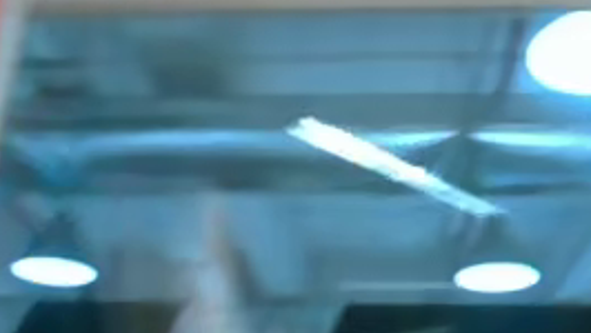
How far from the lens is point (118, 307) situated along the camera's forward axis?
97.6 cm

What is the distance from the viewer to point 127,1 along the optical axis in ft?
3.73

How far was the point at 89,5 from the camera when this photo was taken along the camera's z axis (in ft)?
3.77

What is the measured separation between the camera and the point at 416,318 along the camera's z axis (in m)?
0.92
